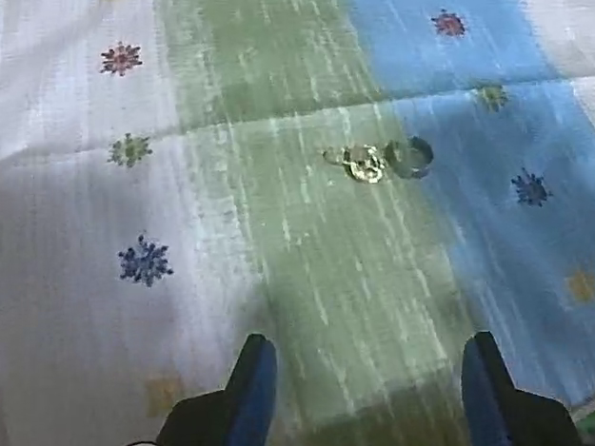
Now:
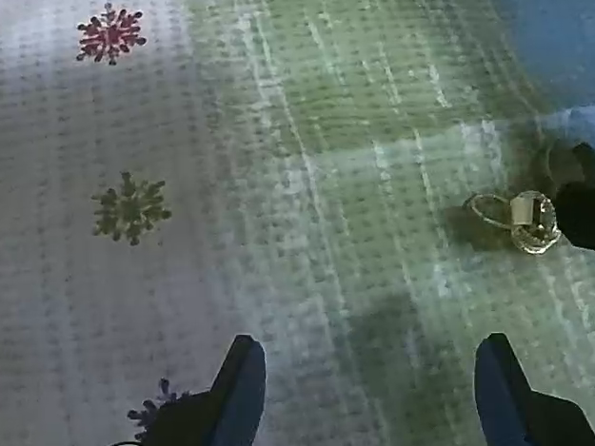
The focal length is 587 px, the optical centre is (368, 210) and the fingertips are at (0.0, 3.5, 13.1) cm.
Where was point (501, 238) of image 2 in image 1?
[345, 172]
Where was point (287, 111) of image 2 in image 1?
[222, 102]
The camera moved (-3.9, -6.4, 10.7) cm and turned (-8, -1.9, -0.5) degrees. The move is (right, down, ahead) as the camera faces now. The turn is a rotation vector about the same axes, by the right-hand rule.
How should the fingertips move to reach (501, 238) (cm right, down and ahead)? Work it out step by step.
Same point in image 1: (345, 172)
Lens distortion: small
Corrected for the turn = (345, 172) rotated by (8, 1.9, 0.5) degrees = (365, 88)
Shift in y = 88 - 238 = -150 px
Pixels from centre = 88 - 210 = -122 px
Depth = (focal length · move down - pixels from centre · move ahead) / shift = (587 · (-6.4) - (-122) · 10.7) / (-150) = (-3756.8 - (-1305.4)) / (-150) = -2451.4 / (-150) = 16.3 cm
Right of the camera = (x - centre x) · depth / focal length = (501 - 368) · 16.3 / 587 = 3.7 cm
Down from the camera = (y - centre y) · depth / focal length = (238 - 210) · 16.3 / 587 = 0.8 cm
From the fingertips = (right, down, depth) - fingertips = (3.7, 0.8, 16.3) - (0.0, 3.5, 13.1) = (3.7, -2.7, 3.2) cm
Would closing now pinch that exact spot? no
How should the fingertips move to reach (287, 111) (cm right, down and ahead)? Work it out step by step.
Same point in image 1: (222, 102)
Lens distortion: small
Corrected for the turn = (222, 102) rotated by (8, 1.9, 0.5) degrees = (239, 14)
Shift in y = 14 - 111 = -97 px
Pixels from centre = 14 - 210 = -196 px
Depth = (focal length · move down - pixels from centre · move ahead) / shift = (587 · (-6.4) - (-196) · 10.7) / (-97) = (-3756.8 - (-2097.2)) / (-97) = -1659.6 / (-97) = 17.1 cm
Right of the camera = (x - centre x) · depth / focal length = (287 - 368) · 17.1 / 587 = -2.4 cm
Down from the camera = (y - centre y) · depth / focal length = (111 - 210) · 17.1 / 587 = -2.9 cm
From the fingertips = (right, down, depth) - fingertips = (-2.4, -2.9, 17.1) - (0.0, 3.5, 13.1) = (-2.4, -6.4, 4.0) cm
Would closing now pinch that exact spot? no
